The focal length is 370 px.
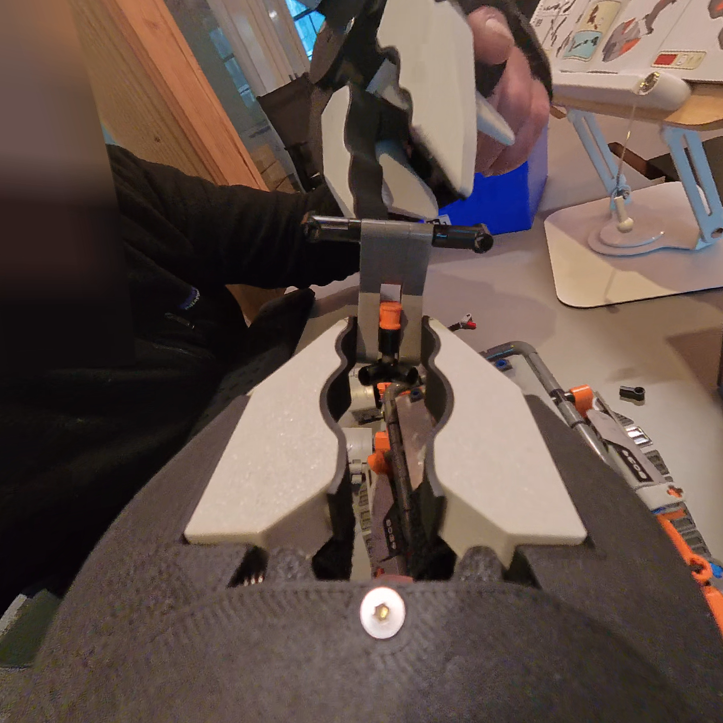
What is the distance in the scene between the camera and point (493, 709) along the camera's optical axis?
0.04m

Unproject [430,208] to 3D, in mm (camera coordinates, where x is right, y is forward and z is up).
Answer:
(35, 182, 76)

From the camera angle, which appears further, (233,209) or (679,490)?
(233,209)

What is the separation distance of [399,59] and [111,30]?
827mm

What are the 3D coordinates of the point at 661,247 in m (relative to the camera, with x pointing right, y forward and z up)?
(0.307, 0.357, 0.117)

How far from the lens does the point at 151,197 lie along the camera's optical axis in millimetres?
429

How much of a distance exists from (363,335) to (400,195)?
0.265ft

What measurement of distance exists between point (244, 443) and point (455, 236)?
0.09 meters

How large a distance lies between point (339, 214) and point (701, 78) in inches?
12.49

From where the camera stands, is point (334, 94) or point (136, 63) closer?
point (334, 94)

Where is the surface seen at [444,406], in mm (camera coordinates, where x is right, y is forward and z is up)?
(22, 97, -12)

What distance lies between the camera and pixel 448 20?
117 mm

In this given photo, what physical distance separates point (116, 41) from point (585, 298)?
872mm

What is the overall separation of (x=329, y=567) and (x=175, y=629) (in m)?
0.24

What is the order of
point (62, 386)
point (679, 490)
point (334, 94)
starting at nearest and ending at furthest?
point (679, 490) < point (334, 94) < point (62, 386)

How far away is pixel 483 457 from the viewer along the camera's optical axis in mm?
75

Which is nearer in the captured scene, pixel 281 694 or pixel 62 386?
pixel 281 694

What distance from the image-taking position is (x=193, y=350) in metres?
0.45

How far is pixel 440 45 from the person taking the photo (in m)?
0.12

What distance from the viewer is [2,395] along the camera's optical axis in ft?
0.98

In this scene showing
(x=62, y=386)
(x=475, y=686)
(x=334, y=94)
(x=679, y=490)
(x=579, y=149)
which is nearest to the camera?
(x=475, y=686)

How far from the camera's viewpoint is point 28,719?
47 millimetres

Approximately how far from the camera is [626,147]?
22.12 inches
